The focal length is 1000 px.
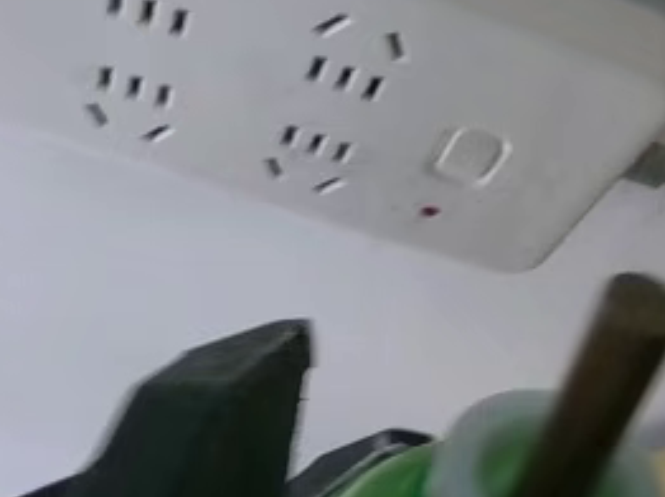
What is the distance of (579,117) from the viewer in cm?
21.2

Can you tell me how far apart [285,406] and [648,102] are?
0.451 ft

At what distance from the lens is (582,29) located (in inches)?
7.86

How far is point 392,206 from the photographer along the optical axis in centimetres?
25.6

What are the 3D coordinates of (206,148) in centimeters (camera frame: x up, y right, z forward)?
(2.4, -3.0, 24.9)

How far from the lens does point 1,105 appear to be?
251 millimetres

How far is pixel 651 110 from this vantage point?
0.677ft

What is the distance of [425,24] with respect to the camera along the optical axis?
20.0 centimetres

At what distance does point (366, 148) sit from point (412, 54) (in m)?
0.035

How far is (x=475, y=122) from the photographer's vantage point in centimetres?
22.1

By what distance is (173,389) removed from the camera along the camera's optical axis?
0.276 ft

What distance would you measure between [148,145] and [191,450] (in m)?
0.186

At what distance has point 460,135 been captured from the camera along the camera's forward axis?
225 millimetres

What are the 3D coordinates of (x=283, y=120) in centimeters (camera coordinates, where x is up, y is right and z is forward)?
(2.9, -1.1, 23.4)

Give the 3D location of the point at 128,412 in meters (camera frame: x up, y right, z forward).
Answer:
(-0.013, -0.016, 0.083)

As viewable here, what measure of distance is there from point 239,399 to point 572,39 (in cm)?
14.0
